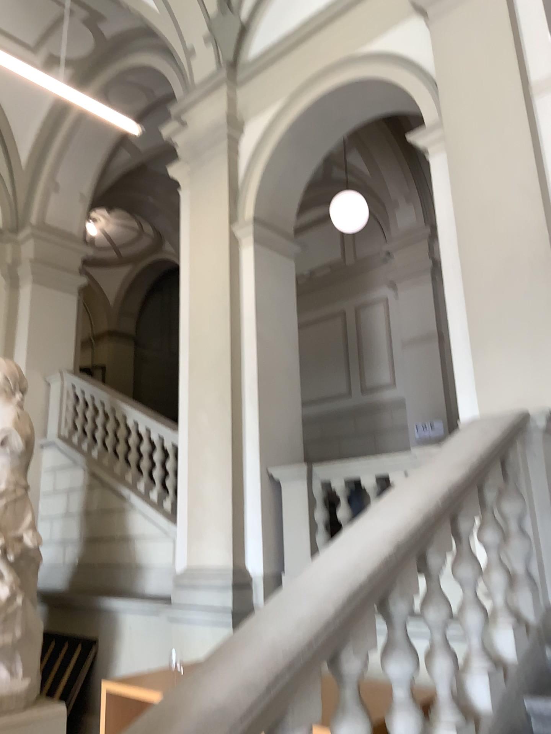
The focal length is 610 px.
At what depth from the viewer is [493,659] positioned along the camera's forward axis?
92.4 inches

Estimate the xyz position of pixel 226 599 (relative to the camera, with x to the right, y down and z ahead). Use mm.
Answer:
(-358, 1808, 4613)

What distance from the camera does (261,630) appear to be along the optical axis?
1.56 m

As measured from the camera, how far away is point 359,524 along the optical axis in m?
2.02

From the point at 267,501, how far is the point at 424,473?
108 inches

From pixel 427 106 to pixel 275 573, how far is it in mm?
3680

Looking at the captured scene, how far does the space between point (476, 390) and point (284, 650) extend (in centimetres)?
261

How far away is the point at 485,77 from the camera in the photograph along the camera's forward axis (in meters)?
3.97

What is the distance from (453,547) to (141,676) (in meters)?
1.87

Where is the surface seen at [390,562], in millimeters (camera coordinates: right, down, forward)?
(383, 670, 2025)

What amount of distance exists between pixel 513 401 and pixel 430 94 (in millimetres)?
2344

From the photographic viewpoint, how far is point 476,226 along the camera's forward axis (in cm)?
384

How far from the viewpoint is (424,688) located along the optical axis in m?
2.90

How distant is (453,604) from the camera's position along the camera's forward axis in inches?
92.0

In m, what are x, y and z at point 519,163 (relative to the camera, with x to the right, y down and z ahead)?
(1.48, -1.19, 3.71)

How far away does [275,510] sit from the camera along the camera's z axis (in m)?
4.91

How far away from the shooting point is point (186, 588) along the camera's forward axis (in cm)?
480
